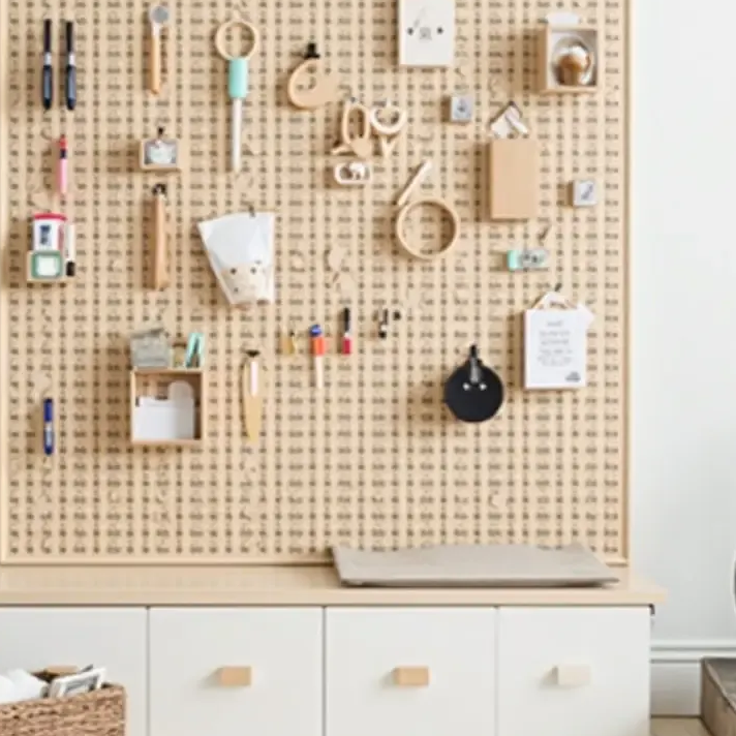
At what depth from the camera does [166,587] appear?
404cm

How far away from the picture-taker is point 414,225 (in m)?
4.38

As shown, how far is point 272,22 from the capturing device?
4.35 metres

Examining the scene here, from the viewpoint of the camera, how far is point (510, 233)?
14.4 feet

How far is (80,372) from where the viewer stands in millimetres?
4359

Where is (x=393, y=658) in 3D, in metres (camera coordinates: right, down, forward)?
(0.06, 0.68, 4.01)

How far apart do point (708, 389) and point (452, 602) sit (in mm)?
979

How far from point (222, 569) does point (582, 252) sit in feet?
4.02

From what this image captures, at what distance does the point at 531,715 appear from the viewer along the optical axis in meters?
4.03

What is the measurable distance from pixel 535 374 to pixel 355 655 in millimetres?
881

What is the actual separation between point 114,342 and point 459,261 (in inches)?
35.7

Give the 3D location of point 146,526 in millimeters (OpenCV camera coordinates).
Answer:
(-567, 406, 4373)

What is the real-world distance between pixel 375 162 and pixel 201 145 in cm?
45

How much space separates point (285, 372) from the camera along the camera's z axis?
14.4 feet

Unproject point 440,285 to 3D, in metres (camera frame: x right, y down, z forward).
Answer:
(0.19, -0.21, 4.39)

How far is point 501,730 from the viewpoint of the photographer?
13.2 ft

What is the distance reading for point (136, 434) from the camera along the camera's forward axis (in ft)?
14.2

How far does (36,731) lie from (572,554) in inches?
55.7
